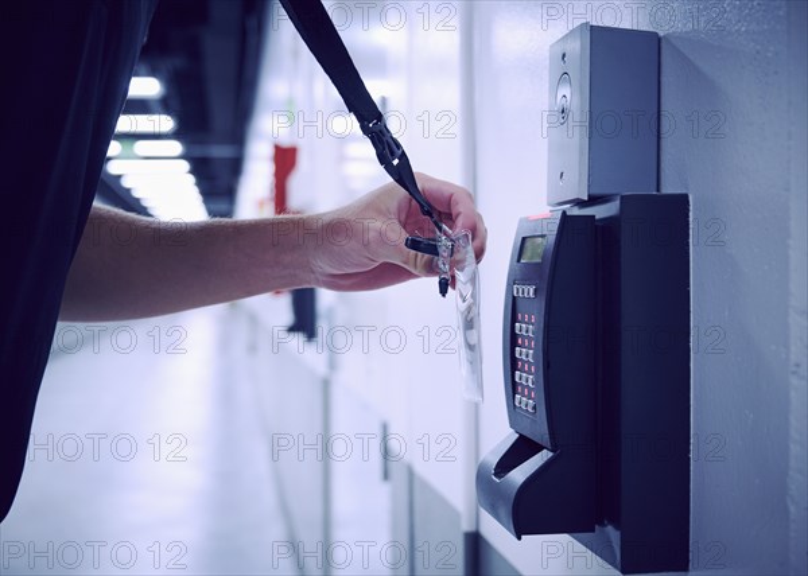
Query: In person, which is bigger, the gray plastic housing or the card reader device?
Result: The card reader device.
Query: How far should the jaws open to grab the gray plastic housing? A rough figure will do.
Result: 100 millimeters.
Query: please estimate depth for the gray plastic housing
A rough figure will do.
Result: 933 millimeters.
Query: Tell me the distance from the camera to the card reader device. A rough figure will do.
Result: 928 millimeters.
